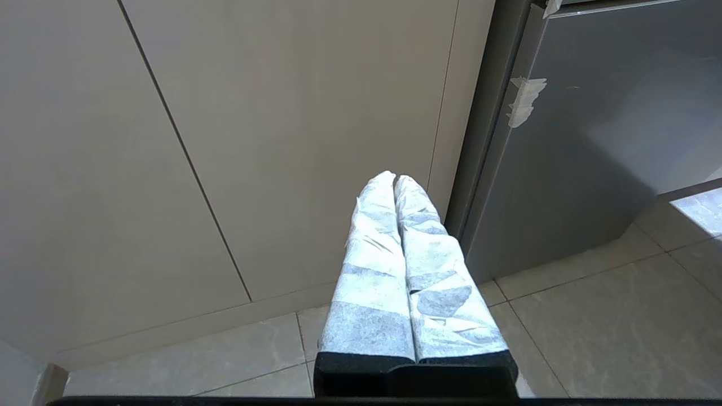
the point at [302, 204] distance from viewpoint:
28 inches
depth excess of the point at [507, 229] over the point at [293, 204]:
8 inches
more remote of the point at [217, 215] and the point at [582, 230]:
the point at [582, 230]
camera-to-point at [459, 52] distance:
23 inches
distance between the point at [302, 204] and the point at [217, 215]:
6 inches
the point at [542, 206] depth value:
34 inches
